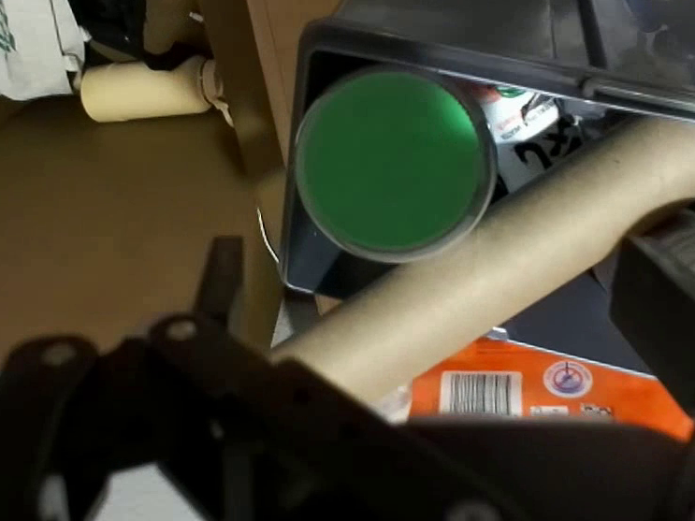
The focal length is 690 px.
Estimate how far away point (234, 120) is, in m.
0.859
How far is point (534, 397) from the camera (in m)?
0.523
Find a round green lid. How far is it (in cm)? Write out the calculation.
Pixel: (394, 162)
Edge pixels: (322, 96), (458, 232)
Span in pixels = √((458 − 322)² + (232 − 96)²) = 192 px
True span ≈ 6.6 cm
Distance = focal length × true span / span in pixels = 690 × 6.6 / 192 = 23.7 cm
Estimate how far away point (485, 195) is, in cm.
23.3
